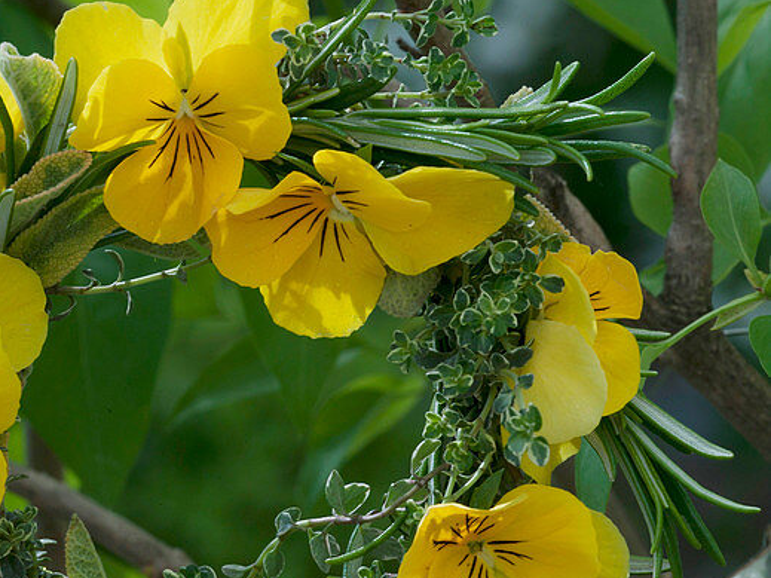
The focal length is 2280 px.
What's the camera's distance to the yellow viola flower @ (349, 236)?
approx. 15.2 inches
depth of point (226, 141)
approx. 14.8 inches
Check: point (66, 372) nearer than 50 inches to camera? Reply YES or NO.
YES
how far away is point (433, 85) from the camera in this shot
approx. 15.3 inches
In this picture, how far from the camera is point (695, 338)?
approx. 19.2 inches
